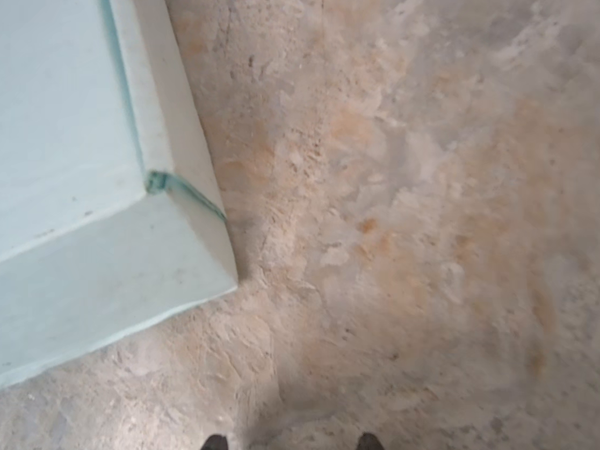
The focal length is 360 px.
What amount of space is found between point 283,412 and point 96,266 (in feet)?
0.21

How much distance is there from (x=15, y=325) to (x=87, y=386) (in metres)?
0.04

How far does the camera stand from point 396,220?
0.11 metres

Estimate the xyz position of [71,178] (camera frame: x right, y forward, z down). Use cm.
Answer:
(-4.9, 7.5, -0.9)

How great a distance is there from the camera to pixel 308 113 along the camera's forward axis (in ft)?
0.39

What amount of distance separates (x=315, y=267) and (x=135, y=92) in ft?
0.21

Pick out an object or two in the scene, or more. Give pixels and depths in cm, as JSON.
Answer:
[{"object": "marble table", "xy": [513, 182], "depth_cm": 10.7}]

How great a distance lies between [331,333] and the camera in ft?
0.35

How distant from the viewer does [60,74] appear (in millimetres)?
85

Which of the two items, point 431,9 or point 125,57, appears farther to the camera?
point 431,9

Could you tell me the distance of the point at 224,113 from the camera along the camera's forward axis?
0.12 metres

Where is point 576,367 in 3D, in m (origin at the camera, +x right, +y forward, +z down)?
(0.072, 0.095, 0.035)

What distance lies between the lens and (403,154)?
0.11 metres

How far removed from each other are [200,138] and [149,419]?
84 mm

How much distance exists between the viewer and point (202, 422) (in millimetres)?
106

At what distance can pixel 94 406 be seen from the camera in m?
0.11

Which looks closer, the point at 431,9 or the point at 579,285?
the point at 579,285
